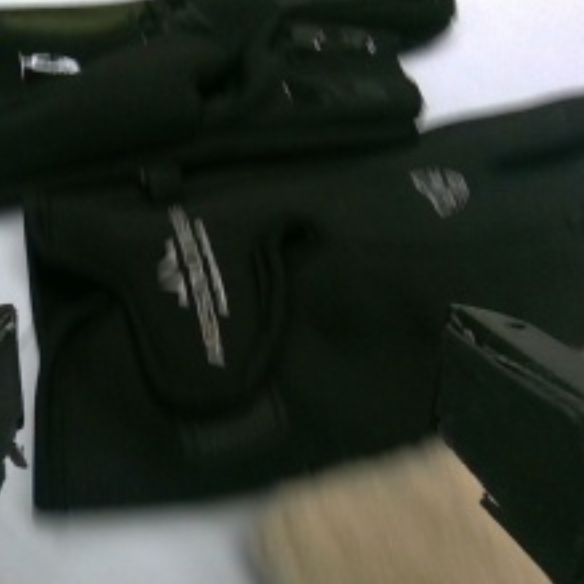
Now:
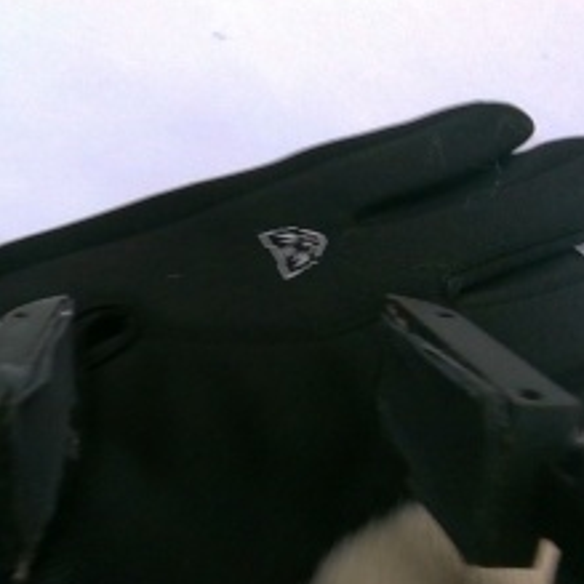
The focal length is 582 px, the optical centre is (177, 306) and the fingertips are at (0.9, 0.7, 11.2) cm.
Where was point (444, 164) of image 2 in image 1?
[560, 138]
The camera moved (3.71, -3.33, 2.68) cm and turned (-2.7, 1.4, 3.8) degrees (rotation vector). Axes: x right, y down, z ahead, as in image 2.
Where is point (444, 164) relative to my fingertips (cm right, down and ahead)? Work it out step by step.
In image 1: (560, 138)
Lens distortion: small
Without the rotation = (560, 138) rotated by (2.7, -1.4, -3.8) degrees = (533, 86)
Parallax in x = 533 - 444 = 89 px
Pixels from centre = 533 - 177 = 356 px
Depth = (focal length · move right - pixels from centre · move ahead) / parallax = (582 · 3.71 - 356 · 2.68) / 89 = (2159.22 - 954.08) / 89 = 1205.14 / 89 = 13.5 cm
Right of the camera = (x - centre x) · depth / focal length = (444 - 177) · 13.5 / 582 = 6.2 cm
Down from the camera = (y - centre y) · depth / focal length = (164 - 306) · 13.5 / 582 = -3.3 cm
Offset = (right, down, depth) - fingertips = (6.2, -3.3, 13.5) - (0.9, 0.7, 11.2) = (5.3, -4.0, 2.3) cm
If I closed now, would that point be between the fingertips? no
